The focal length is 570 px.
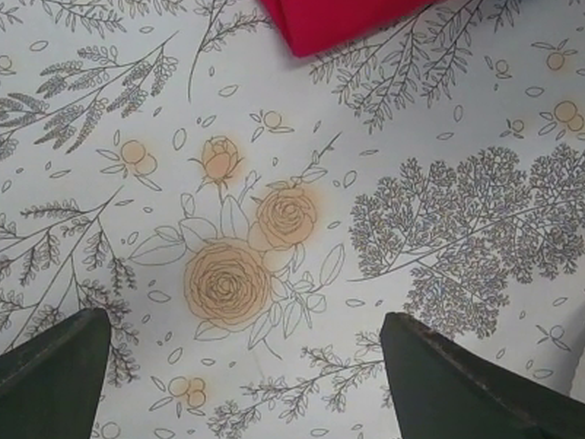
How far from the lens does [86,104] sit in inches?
9.79

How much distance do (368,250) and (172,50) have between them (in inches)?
4.94

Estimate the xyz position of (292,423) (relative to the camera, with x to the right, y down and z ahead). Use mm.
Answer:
(0, 94, 260)

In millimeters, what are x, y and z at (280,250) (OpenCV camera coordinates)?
(-6, 14, 260)

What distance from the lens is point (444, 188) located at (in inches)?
10.72

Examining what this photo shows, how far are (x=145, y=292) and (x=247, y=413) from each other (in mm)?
72

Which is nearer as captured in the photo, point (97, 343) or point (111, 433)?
point (97, 343)

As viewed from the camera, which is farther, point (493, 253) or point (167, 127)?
point (493, 253)

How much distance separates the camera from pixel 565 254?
0.281m

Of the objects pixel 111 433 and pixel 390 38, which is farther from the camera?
pixel 390 38

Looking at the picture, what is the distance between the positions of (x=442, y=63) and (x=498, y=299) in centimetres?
11.3

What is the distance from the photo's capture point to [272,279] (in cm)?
25.9

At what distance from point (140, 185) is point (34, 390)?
0.164 m

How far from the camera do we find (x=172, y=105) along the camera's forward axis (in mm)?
254

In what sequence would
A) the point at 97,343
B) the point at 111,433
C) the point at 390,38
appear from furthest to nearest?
the point at 390,38 > the point at 111,433 > the point at 97,343

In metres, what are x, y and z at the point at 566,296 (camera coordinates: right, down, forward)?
(0.131, 0.037, 0.281)

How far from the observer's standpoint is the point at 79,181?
247 millimetres

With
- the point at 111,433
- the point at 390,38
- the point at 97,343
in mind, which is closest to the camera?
the point at 97,343

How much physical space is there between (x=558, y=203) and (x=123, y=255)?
204mm

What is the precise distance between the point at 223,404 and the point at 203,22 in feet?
0.564

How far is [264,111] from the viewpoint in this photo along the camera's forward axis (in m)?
0.260

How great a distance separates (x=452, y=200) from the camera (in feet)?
0.895

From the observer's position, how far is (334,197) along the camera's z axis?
264mm
